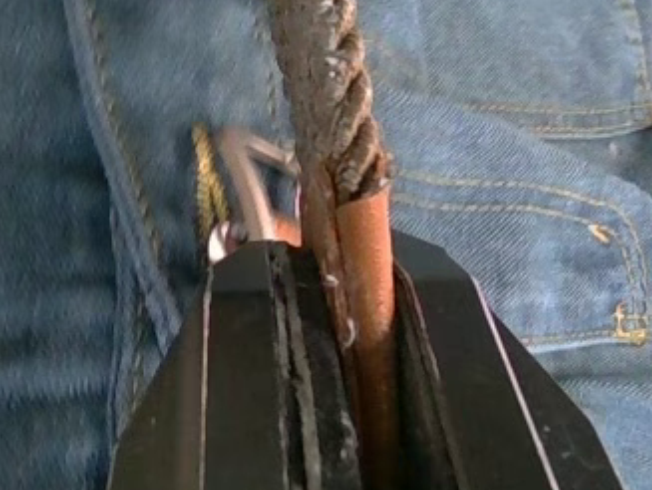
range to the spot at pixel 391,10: 18.7 centimeters
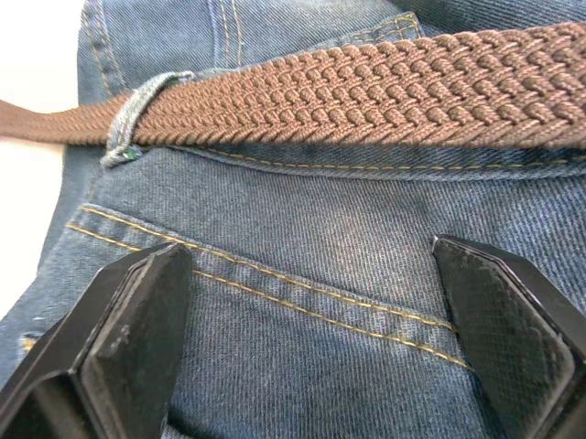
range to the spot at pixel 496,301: 7.2 centimeters
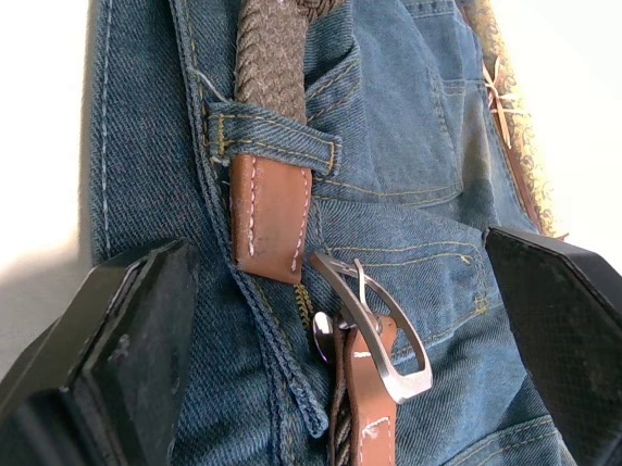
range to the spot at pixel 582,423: 7.0 centimeters
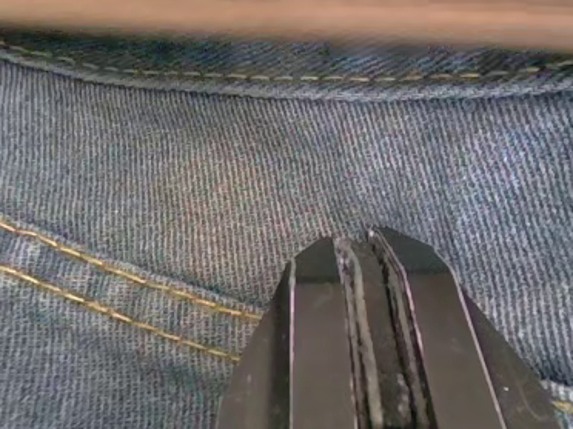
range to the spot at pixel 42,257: 10.9 centimeters
